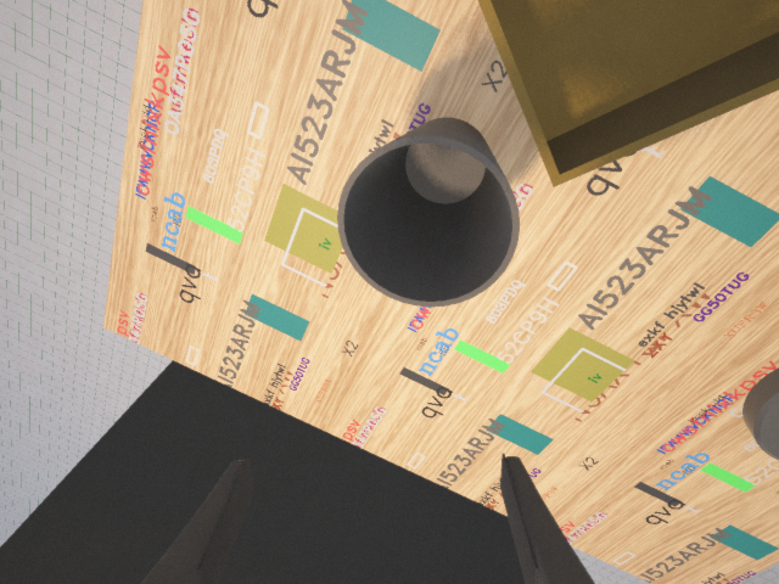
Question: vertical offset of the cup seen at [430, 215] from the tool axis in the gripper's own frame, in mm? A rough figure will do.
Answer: Up: 35 mm.

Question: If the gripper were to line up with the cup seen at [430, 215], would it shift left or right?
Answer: Right.

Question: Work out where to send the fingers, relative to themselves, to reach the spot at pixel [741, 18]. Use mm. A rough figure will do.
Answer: Right: 174 mm, up: 138 mm, forward: 162 mm.

